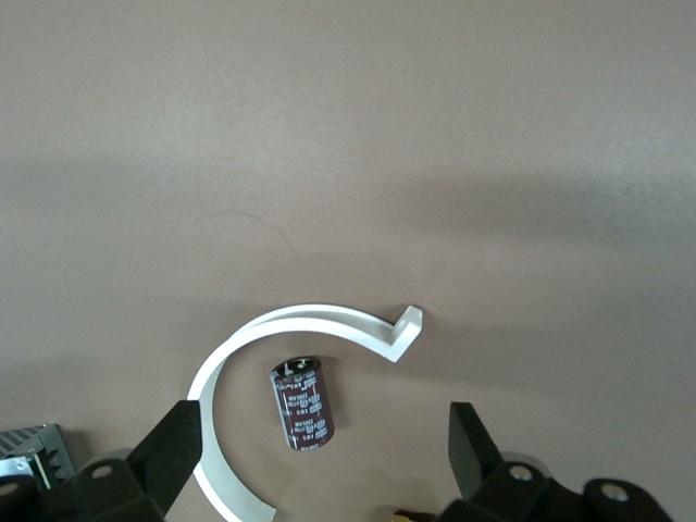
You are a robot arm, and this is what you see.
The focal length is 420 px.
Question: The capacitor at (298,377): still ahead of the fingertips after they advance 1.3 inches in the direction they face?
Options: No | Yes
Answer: Yes

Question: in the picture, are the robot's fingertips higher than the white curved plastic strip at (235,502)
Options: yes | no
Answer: yes

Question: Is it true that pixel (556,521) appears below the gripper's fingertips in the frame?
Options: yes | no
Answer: yes

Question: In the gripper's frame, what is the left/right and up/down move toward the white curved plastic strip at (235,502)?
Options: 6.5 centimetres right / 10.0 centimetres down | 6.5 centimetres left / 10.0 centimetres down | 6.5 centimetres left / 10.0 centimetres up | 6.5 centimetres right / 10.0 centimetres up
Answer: 6.5 centimetres left / 10.0 centimetres down

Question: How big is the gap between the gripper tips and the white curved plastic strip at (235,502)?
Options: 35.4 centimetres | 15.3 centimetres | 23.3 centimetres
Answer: 15.3 centimetres

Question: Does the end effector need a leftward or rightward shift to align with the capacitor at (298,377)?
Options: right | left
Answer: left

